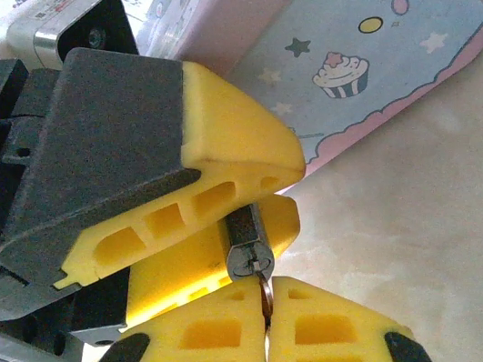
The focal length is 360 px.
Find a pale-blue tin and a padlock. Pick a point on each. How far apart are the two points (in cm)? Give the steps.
Pale-blue tin: pixel (382, 39), depth ≈ 10.2 cm
Padlock: pixel (243, 241), depth ≈ 9.7 cm
Difference in the image plane ≈ 6.9 cm
Depth difference = 10.2 - 9.7 = 0.5 cm
Total distance = √(difference in the image plane² + depth difference²) = √(6.9² + 0.5²) = 6.9 cm
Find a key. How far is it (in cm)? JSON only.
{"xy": [264, 296], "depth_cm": 7.8}
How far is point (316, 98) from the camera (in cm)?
11.8
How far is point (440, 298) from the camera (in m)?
0.097
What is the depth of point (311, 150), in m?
0.137
